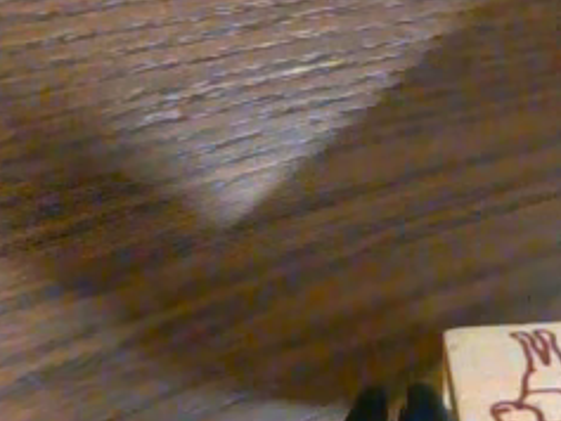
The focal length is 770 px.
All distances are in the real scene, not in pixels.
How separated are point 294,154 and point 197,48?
17 mm

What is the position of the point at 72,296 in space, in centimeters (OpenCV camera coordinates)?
(-2.1, 0.9, 8.7)

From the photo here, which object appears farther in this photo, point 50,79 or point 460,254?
point 460,254

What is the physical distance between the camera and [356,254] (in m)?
0.098

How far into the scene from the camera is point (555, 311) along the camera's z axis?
0.375ft

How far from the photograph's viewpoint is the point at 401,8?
0.297 feet

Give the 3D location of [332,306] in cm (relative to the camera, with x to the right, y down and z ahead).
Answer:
(0.7, 1.2, 9.9)

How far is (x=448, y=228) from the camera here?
0.335ft

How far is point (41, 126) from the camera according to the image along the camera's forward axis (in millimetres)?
81

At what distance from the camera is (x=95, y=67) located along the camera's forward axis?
81 mm

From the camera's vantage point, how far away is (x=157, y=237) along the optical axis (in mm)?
88

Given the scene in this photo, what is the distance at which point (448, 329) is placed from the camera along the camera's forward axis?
10.7 centimetres

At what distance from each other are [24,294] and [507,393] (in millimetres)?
54

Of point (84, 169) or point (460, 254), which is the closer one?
point (84, 169)

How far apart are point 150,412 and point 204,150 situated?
3.1 cm

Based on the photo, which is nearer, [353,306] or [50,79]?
[50,79]

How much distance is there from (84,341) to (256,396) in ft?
0.074

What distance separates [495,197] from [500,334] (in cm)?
1.9

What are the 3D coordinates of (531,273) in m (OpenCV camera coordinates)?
(0.037, 0.009, 0.110)

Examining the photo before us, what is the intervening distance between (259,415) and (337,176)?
3.2cm

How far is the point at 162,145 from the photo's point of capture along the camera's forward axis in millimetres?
85
